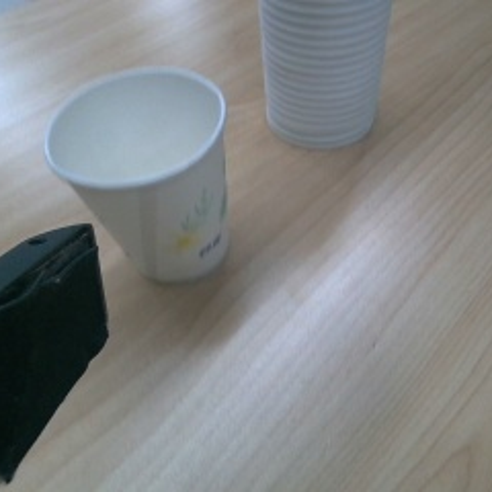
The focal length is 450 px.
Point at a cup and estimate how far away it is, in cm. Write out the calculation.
Location: (134, 140)
Opposite edges: (133, 70), (139, 271)
Apparent span = √((139 - 133)² + (271 - 70)²) = 201 px
Real span ≈ 9.2 cm
Depth = focal length · real span / apparent span = 450 · 9.2 / 201 = 20.6 cm
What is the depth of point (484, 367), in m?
0.194
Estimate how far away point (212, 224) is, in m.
0.200
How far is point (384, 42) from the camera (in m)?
0.248
